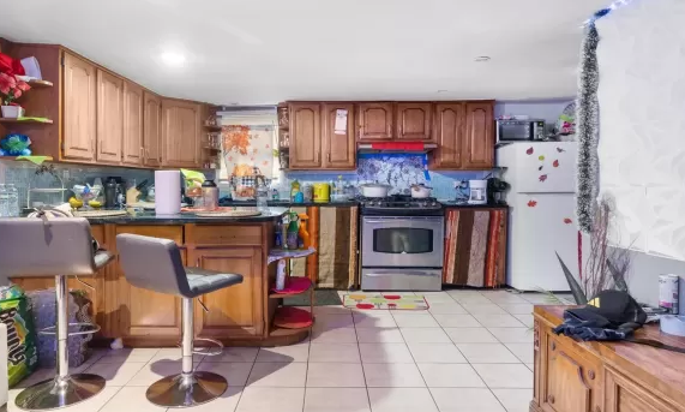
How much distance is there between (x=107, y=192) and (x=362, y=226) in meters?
2.58

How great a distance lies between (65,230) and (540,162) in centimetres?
416

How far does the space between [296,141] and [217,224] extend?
2.37 meters

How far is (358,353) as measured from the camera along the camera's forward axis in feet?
9.40

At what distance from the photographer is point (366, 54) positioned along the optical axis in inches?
125

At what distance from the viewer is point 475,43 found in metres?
3.00

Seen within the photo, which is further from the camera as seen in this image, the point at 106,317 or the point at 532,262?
the point at 532,262

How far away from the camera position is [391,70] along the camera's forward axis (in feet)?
11.9

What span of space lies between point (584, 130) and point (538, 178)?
2.21 m

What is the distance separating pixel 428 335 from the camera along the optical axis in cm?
324

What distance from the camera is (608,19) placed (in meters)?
2.27

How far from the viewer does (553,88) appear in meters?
4.38

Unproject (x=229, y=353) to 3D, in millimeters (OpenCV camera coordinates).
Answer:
(-754, 978, 2798)

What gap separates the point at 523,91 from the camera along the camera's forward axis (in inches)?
178

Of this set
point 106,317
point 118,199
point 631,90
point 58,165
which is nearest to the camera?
point 631,90

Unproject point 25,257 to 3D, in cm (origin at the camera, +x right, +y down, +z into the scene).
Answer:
(-152, 25, 196)

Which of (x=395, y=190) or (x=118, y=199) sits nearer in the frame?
(x=118, y=199)

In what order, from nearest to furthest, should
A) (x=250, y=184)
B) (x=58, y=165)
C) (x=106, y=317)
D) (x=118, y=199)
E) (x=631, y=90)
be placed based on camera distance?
(x=631, y=90) < (x=106, y=317) < (x=58, y=165) < (x=118, y=199) < (x=250, y=184)

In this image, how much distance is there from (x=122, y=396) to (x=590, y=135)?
285cm

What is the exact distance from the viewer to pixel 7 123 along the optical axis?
112 inches

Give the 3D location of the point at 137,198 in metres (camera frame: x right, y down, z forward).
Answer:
(-2.10, -0.08, 4.20)

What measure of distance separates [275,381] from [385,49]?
2.36m
